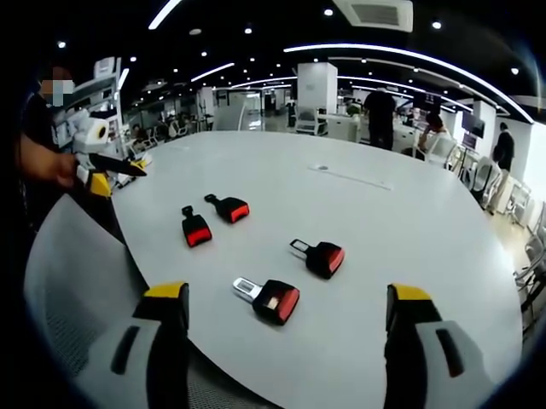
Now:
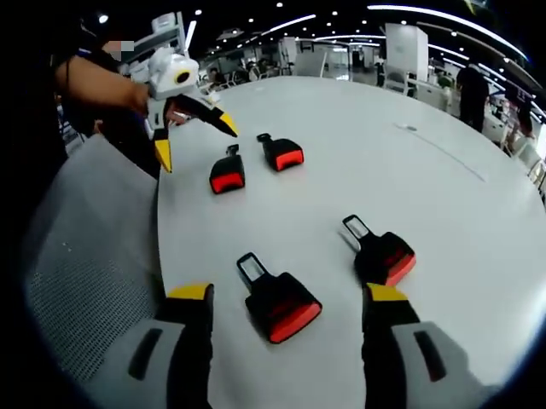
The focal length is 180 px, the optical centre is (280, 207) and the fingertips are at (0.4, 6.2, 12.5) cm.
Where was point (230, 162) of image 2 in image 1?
[194, 221]
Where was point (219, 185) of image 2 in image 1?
[193, 240]
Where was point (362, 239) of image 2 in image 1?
[306, 251]
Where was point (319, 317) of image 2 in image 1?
[299, 299]
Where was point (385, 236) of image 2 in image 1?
[319, 245]
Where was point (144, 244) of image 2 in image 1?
[133, 292]
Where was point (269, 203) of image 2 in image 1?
[235, 245]
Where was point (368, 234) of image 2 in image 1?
[308, 247]
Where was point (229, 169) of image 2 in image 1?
[197, 227]
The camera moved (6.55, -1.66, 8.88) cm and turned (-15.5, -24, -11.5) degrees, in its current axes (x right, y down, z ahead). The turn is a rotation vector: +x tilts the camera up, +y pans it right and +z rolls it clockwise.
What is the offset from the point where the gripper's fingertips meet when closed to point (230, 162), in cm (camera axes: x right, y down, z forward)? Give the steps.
In image 1: (194, 221)
Lens distortion: too large to triangulate
Depth ~ 26.8 cm
Right of the camera ~ -7.7 cm
Down from the camera ~ -7.1 cm
From the fingertips = (right, down, depth) - fingertips = (-7.7, -7.1, 26.8) - (0.4, 6.2, 12.5) = (-8.1, -13.3, 14.3) cm
If I closed now, would that point be between the fingertips? no
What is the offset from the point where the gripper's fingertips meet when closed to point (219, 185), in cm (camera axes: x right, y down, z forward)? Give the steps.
In image 1: (193, 240)
Lens distortion: too large to triangulate
Depth ~ 25.0 cm
Right of the camera ~ -8.8 cm
Down from the camera ~ -3.3 cm
From the fingertips = (right, down, depth) - fingertips = (-8.8, -3.3, 25.0) - (0.4, 6.2, 12.5) = (-9.2, -9.5, 12.5) cm
If I closed now, would that point be between the fingertips? no
